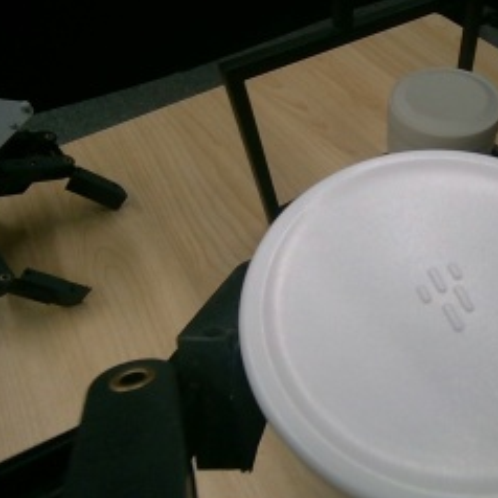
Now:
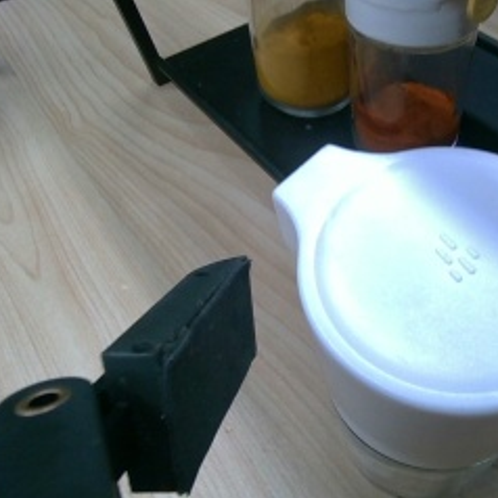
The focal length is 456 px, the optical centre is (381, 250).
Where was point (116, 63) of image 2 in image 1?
[233, 200]
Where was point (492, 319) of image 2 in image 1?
moved
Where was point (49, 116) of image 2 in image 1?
[178, 255]
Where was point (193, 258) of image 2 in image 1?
hidden
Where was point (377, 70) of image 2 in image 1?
out of view
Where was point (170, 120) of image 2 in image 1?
hidden
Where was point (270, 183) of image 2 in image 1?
hidden
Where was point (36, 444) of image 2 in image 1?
on the gripper
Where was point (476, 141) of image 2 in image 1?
out of view
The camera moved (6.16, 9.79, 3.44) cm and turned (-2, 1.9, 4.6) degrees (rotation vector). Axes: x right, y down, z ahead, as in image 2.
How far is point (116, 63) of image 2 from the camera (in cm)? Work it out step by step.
Same point in image 1: (233, 200)
Lens distortion: small
Corrected for the turn = (233, 200) rotated by (2, -1.9, -4.6) degrees = (211, 196)
Shift in y = 196 − 63 = 133 px
Pixels from centre = 196 − 250 = -54 px
Depth = (focal length × move down − pixels from centre × move ahead) / shift = (456 × 9.79 − (-54) × 3.44) / 133 = (4464.24 − (-185.76)) / 133 = 4650 / 133 = 35.0 cm
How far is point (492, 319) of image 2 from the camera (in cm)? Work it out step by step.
Same point in image 1: it moved, so can't triangulate
Depth by eye ≈ 7.8 cm
